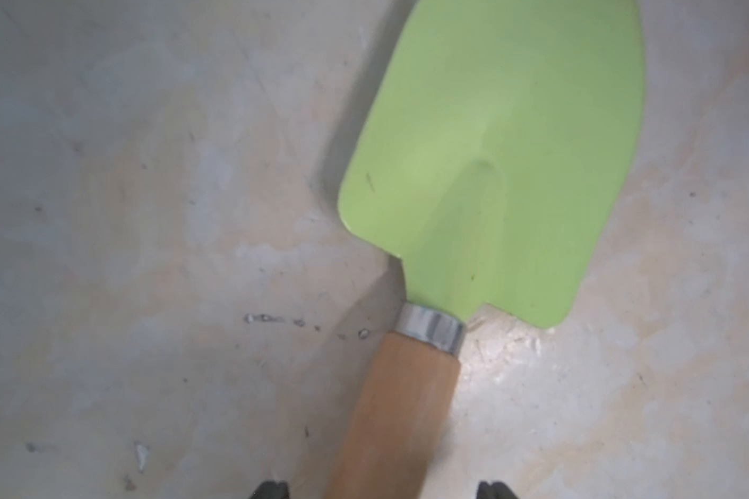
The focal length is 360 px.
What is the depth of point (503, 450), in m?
0.112
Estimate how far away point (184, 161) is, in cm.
8.8
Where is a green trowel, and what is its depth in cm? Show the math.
Position in the image: (496, 145)
Edge pixels: (346, 226), (565, 314)
Apparent size = sqrt((565 - 346)**2 + (314 - 226)**2) = 236 px
Real size ~ 6.3 cm
Depth = focal length * real size / apparent size = 360 * 6.3 / 236 = 9.6 cm
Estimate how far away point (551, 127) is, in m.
0.094
